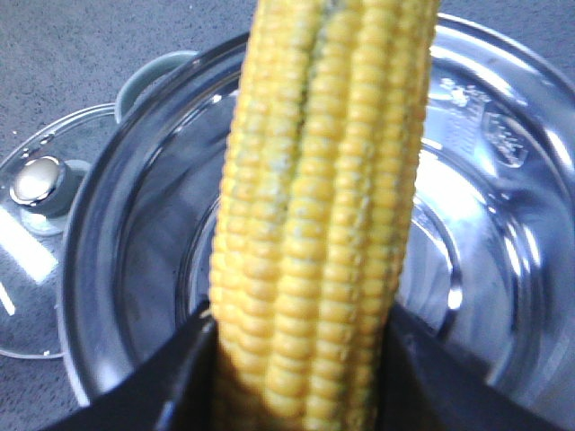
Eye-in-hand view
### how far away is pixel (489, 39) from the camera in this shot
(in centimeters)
approx. 20.7 cm

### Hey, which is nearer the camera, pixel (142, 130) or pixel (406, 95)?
pixel (406, 95)

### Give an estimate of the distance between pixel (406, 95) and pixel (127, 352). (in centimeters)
approx. 15.6 cm

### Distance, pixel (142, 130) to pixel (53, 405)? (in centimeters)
approx. 20.6 cm

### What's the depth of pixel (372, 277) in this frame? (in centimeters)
approx. 9.0 cm

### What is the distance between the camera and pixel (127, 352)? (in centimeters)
approx. 18.5 cm

